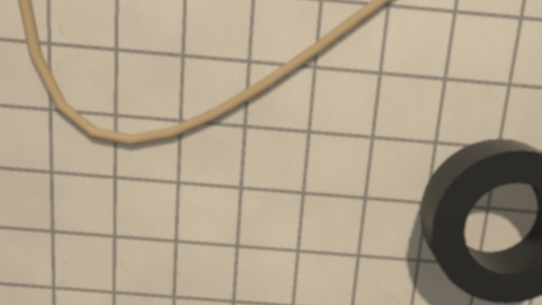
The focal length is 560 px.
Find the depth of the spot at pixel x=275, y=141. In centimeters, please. 19.7
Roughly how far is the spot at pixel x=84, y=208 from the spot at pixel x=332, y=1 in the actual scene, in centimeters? 11.5
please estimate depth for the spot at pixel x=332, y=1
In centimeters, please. 18.6
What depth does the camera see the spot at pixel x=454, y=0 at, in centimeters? 18.4
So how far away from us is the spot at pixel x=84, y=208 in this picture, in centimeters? 20.6
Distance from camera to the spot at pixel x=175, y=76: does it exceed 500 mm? No
